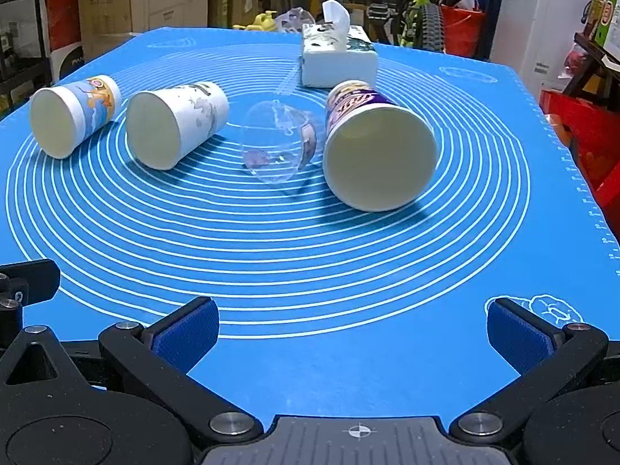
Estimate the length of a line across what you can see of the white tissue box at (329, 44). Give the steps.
True size ≈ 8.5 cm
Endpoints: (302, 44), (372, 44)
Size in the image = 372 − 302 = 70 px
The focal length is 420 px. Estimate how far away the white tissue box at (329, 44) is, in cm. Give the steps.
Distance = focal length × true size ÷ size in the image = 420 × 8.5 ÷ 70 = 51.0 cm
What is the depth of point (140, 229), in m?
0.272
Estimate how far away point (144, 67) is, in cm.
53.2
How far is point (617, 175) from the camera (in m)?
0.816
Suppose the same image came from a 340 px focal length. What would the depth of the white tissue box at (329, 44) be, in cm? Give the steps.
Distance = focal length × true size ÷ size in the image = 340 × 8.5 ÷ 70 = 41.3 cm
